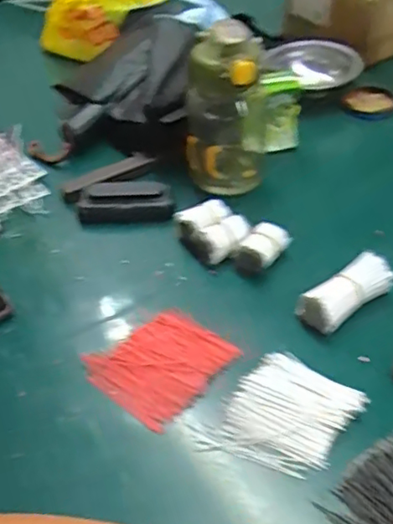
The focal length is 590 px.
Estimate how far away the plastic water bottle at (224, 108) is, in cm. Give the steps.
Edge pixels: (226, 19), (226, 197)
True size ≈ 18.9 cm
Apparent size = 197 - 19 = 178 px
Distance from the camera = focal length × true size / apparent size = 590 × 18.9 / 178 = 62.6 cm
